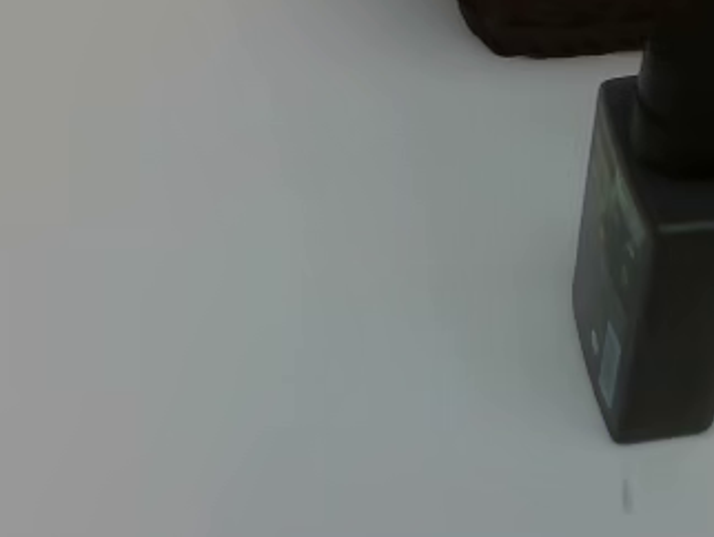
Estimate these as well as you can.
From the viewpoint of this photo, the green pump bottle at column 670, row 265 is 13.4 inches away.
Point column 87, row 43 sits 20.9 inches from the camera.
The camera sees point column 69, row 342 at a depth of 17.3 inches.
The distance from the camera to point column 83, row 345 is 17.3 inches.
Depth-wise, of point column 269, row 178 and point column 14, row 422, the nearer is point column 14, row 422.
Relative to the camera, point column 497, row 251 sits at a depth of 18.1 inches.
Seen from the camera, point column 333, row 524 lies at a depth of 15.5 inches.
